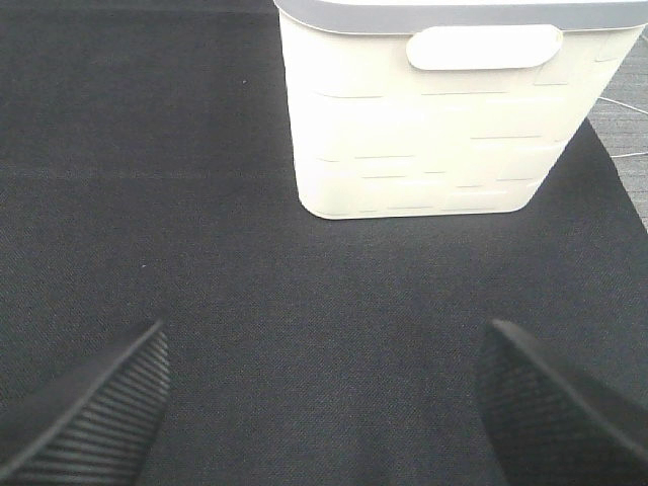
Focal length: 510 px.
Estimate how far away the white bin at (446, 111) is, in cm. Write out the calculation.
Physical size ≈ 20.2 cm
Edge pixels: (289, 109), (589, 109)
Size in the image = 589 - 289 = 300 px
Depth = focal length * physical size / size in the image = 510 * 20.2 / 300 = 34.3 cm
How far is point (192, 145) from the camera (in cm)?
48.5
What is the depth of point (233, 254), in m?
0.41
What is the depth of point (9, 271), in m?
0.39
